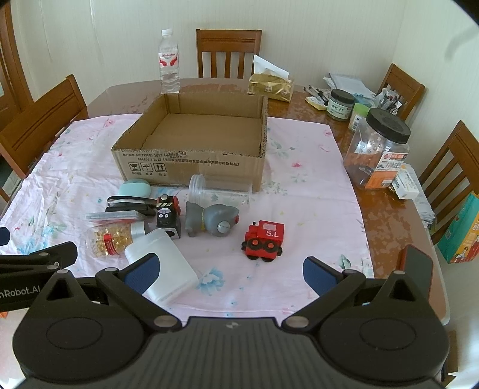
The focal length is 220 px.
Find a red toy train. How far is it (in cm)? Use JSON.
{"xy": [265, 239], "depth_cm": 28.5}
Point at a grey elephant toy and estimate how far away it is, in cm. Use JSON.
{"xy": [211, 220], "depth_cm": 28.6}
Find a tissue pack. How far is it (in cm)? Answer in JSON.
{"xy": [271, 84], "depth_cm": 57.6}
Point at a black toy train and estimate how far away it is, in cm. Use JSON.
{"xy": [169, 217], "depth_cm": 28.2}
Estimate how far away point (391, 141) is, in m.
0.295
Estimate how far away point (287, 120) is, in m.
0.528
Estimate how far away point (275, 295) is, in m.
0.263
